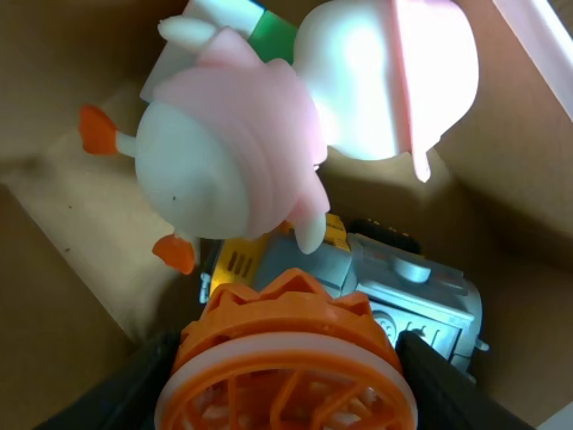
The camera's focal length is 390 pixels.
Pixel <106, 298> sits deeper in the scene than pixel <29, 289>, by 37 millimetres.
The distance from the camera to pixel <214, 341> comes out to 76 millimetres.
In the depth comparison of pixel <18, 284> and pixel <267, 368>, the closer one is pixel <267, 368>.
Depth comparison of pixel <44, 411> and pixel <73, 189>: the farther is pixel <73, 189>.
